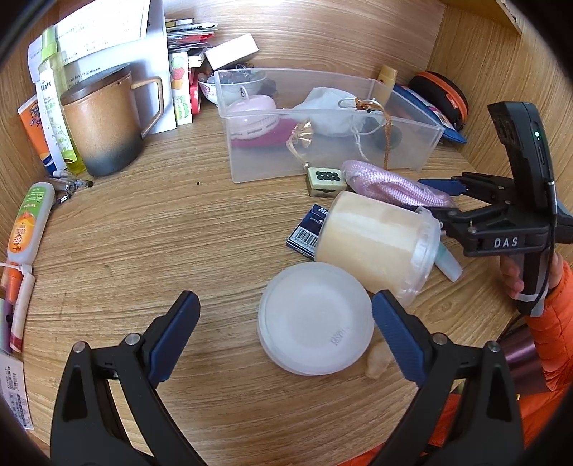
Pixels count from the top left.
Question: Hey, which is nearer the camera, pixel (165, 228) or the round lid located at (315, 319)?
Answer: It looks like the round lid located at (315, 319) is nearer.

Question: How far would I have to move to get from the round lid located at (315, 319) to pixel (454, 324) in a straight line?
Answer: The distance is about 133 mm.

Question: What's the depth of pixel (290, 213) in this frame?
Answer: The camera is 179 mm from pixel (290, 213).

